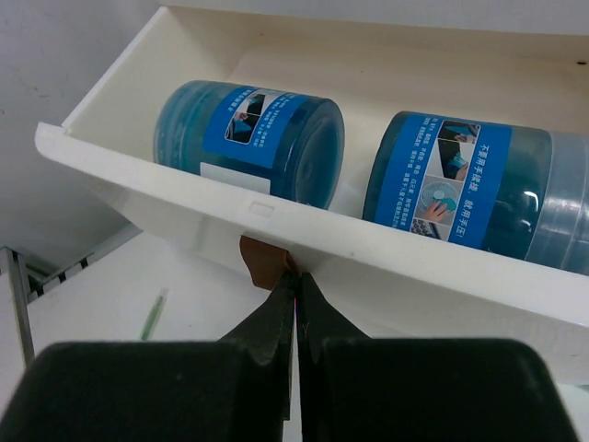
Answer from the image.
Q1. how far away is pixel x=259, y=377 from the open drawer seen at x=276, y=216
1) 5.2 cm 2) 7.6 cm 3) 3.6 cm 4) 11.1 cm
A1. 2)

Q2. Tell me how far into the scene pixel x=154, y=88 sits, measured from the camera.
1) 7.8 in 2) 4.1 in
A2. 1)

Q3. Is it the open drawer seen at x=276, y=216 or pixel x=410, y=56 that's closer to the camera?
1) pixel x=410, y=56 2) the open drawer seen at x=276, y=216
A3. 2)

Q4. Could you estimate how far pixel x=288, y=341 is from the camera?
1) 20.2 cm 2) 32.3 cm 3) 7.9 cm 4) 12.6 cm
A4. 3)

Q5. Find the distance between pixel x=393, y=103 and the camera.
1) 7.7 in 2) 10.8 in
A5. 1)

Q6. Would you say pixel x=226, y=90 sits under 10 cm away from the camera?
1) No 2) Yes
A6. 1)

